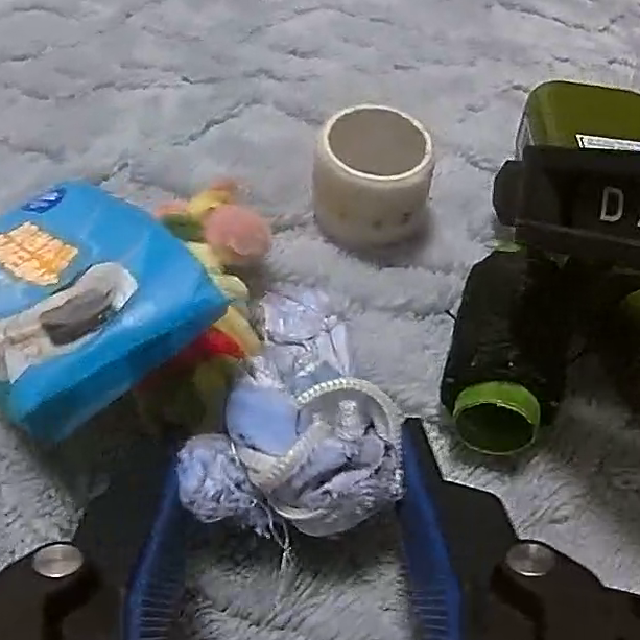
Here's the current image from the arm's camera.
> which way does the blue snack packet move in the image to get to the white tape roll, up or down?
up
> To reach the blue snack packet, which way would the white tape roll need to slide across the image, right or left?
left
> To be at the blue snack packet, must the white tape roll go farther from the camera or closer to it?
closer
